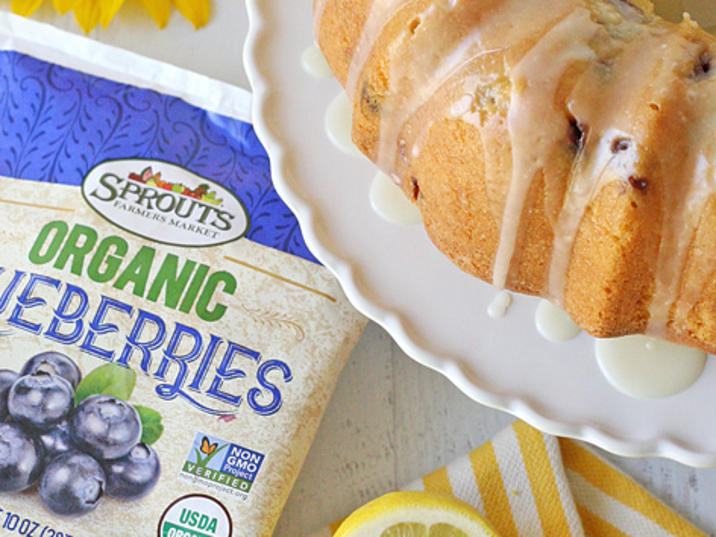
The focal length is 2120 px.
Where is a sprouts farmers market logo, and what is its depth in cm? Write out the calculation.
Pixel: (164, 204)
Edge pixels: (84, 181), (248, 226)
Apparent size = √((248 − 84)² + (226 − 181)²) = 170 px
Real size ≈ 5.7 cm
Depth = focal length × real size ÷ apparent size = 2120 × 5.7 ÷ 170 = 71.1 cm
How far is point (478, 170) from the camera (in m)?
0.598
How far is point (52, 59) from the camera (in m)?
0.734
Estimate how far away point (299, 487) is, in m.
0.703
